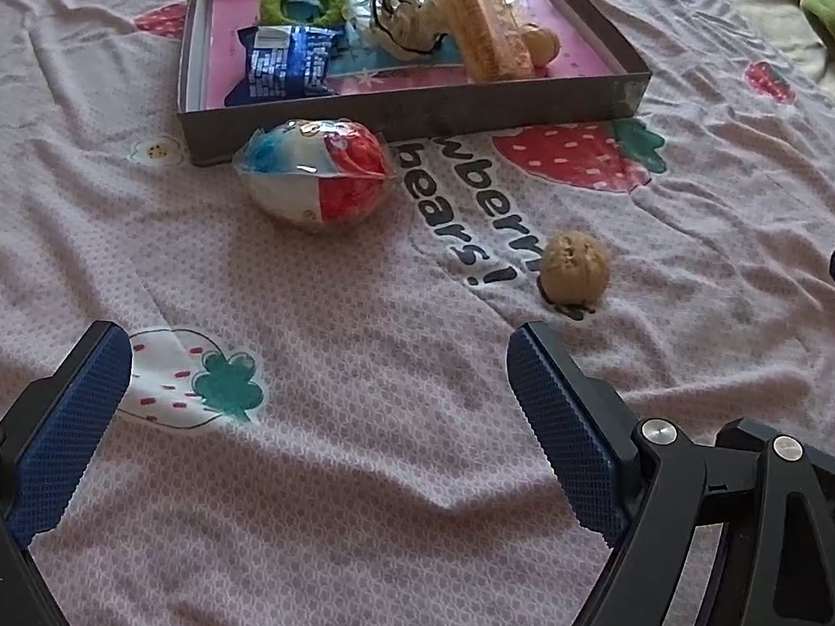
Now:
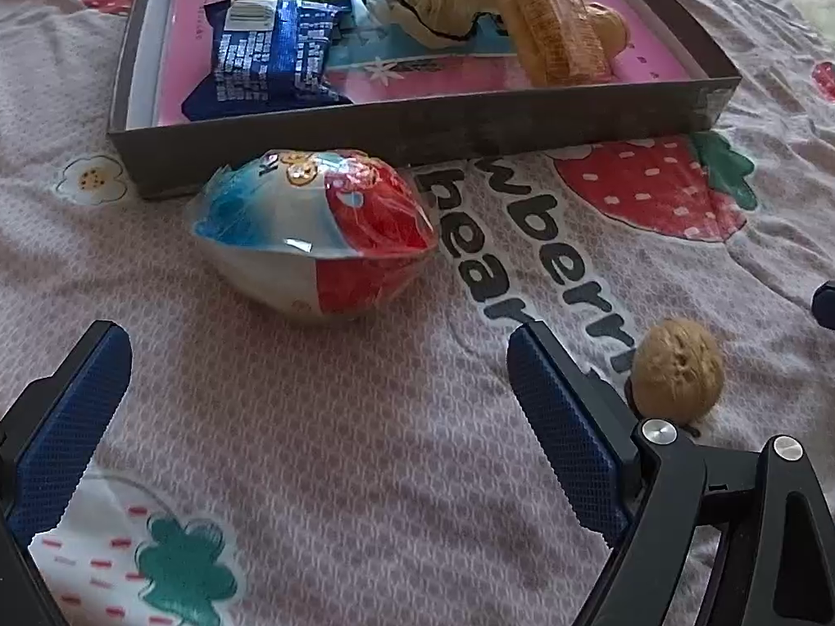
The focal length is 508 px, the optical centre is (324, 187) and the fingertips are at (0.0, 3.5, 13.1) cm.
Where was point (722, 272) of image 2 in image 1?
[623, 212]
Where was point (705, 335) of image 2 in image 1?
[594, 242]
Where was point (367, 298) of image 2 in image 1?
[350, 208]
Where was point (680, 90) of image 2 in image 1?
[594, 84]
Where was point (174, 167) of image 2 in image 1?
[219, 140]
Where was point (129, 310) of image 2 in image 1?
[191, 230]
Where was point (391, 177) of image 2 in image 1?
[365, 134]
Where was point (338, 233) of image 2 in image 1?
[331, 163]
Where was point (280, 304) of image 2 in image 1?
[295, 215]
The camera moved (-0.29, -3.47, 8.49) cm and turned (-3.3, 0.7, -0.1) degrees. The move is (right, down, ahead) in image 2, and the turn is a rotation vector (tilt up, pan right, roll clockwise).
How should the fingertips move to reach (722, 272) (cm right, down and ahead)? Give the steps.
Match in image 1: (623, 212)
Lens distortion: too large to triangulate
Depth ≈ 15.6 cm
Right of the camera ≈ 16.1 cm
Down from the camera ≈ 3.4 cm
Offset = (right, down, depth) - fingertips = (16.1, 3.4, 15.6) - (0.0, 3.5, 13.1) = (16.1, -0.1, 2.5) cm
Between the fingers? no
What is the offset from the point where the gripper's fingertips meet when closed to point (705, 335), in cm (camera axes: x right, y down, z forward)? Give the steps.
Match in image 1: (594, 242)
Lens distortion: too large to triangulate
Depth ≈ 12.1 cm
Right of the camera ≈ 12.0 cm
Down from the camera ≈ 4.7 cm
Offset = (right, down, depth) - fingertips = (12.0, 4.7, 12.1) - (0.0, 3.5, 13.1) = (12.0, 1.2, -1.0) cm
Between the fingers? no
